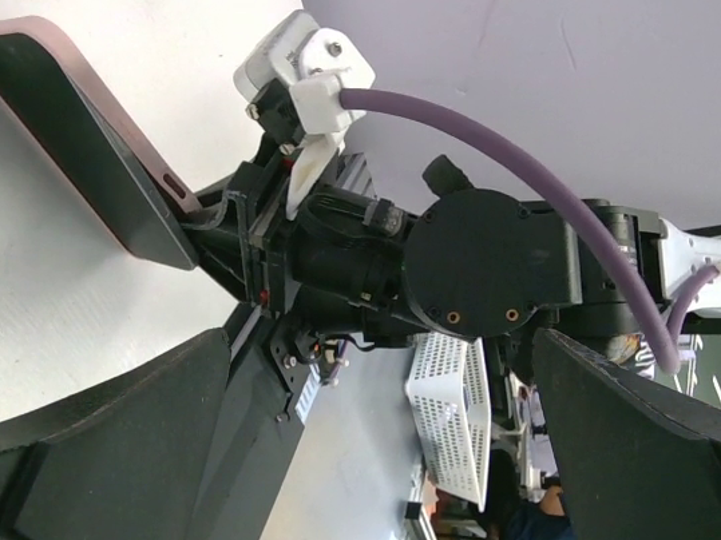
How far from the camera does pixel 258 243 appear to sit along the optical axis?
9.82 inches

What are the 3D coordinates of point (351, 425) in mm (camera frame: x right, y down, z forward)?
(-11, 198, 665)

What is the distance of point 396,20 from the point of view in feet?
2.20

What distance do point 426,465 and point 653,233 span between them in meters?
0.78

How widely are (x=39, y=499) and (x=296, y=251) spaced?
0.20m

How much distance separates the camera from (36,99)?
25.5 cm

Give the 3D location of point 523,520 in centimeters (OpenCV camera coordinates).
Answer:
(84.9, 130.3, 265.6)

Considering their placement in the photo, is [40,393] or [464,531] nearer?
[40,393]

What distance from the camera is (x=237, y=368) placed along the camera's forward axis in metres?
0.45

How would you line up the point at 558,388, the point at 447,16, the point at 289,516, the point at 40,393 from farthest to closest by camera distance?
the point at 447,16 > the point at 289,516 > the point at 40,393 > the point at 558,388

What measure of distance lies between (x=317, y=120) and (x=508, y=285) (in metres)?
0.10

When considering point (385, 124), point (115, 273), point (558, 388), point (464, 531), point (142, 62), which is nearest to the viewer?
point (558, 388)

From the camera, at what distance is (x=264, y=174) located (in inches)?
9.90

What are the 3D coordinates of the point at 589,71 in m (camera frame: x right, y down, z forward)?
(0.288, -0.250, 0.647)

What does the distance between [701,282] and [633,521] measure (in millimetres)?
274

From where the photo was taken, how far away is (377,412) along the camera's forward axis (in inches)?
30.00

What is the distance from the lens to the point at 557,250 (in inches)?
7.39

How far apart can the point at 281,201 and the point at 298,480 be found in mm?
376

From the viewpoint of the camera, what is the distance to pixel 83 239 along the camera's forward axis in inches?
12.68

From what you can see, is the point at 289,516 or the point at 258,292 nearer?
the point at 258,292

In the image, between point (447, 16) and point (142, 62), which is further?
point (447, 16)

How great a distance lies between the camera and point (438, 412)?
2.845 feet

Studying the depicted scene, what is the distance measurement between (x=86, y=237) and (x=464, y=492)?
2.777 ft
